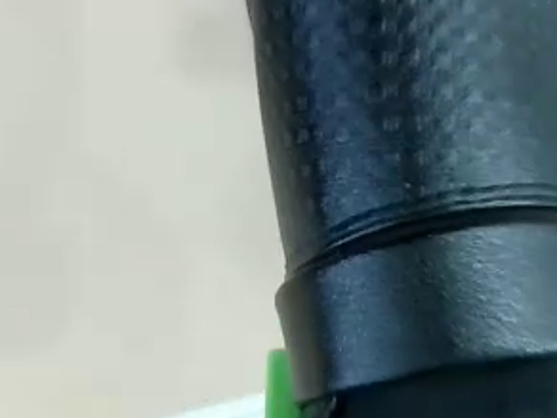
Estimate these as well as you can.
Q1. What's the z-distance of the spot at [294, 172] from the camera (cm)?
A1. Close to 11.4 centimeters.

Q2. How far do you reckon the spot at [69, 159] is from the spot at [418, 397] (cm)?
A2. Approximately 28.1 centimeters.

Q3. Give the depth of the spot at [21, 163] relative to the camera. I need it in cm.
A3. I'd say 34.0 centimeters.

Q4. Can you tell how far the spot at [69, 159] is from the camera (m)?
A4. 0.342 meters from the camera.

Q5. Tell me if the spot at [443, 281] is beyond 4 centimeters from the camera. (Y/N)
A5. Y

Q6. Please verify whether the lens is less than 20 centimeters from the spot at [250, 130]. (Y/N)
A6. N

